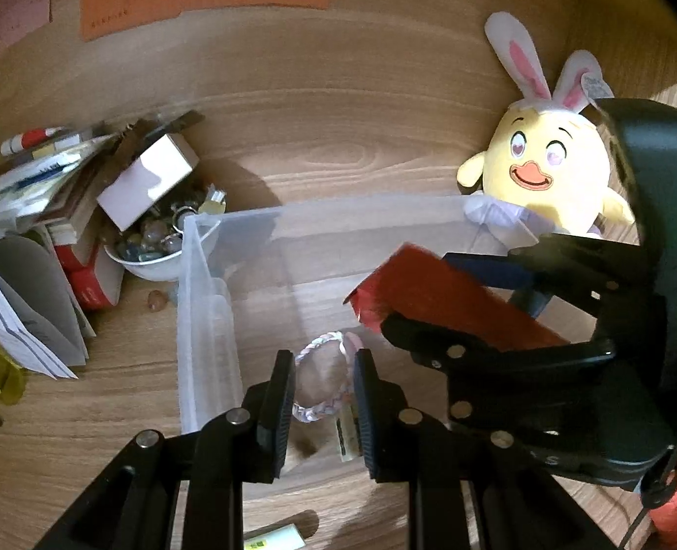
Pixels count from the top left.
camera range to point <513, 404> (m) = 0.080
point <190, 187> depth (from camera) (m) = 0.228
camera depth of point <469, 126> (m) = 0.307
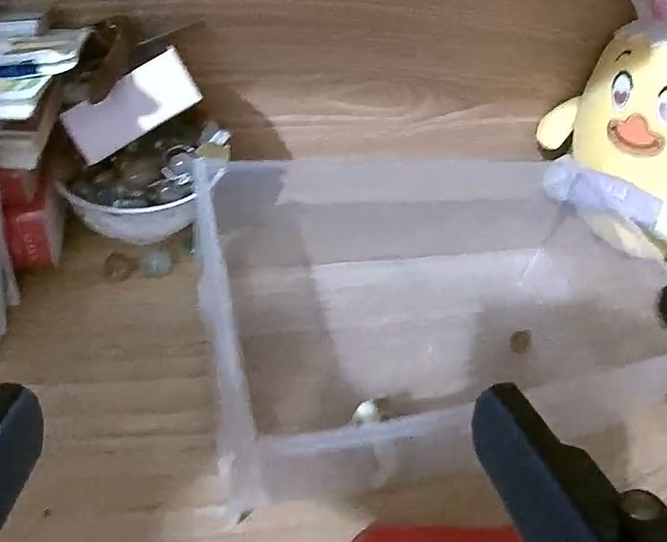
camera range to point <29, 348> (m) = 0.264
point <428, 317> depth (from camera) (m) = 0.331
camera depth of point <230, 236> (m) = 0.312
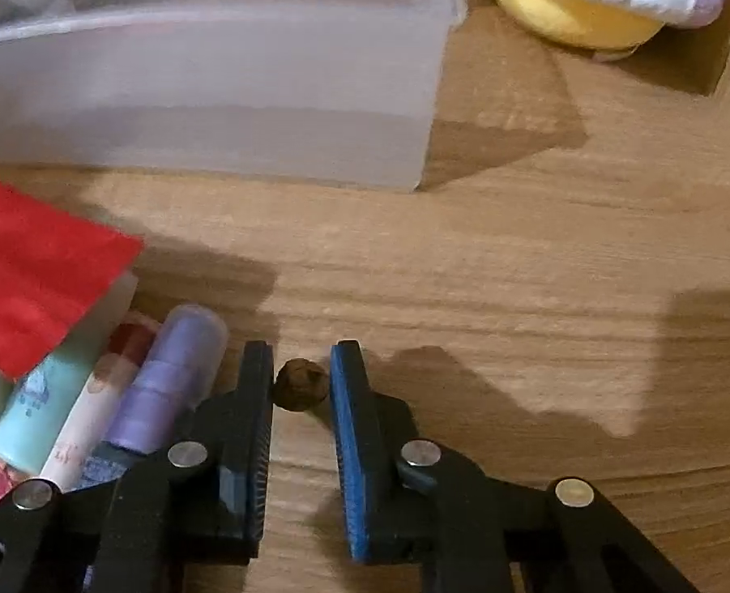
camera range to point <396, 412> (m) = 0.098
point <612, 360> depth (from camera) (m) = 0.147
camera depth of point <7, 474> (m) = 0.115
